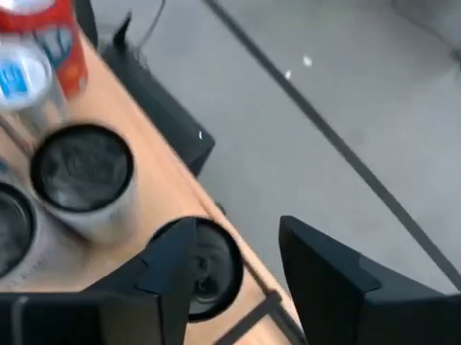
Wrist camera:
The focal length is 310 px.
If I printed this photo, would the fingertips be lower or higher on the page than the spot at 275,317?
higher
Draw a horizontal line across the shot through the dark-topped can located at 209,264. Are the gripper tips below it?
no
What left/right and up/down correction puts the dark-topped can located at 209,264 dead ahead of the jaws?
1.1 cm left / 4.9 cm down
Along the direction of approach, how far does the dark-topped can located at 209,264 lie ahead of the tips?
4.6 cm
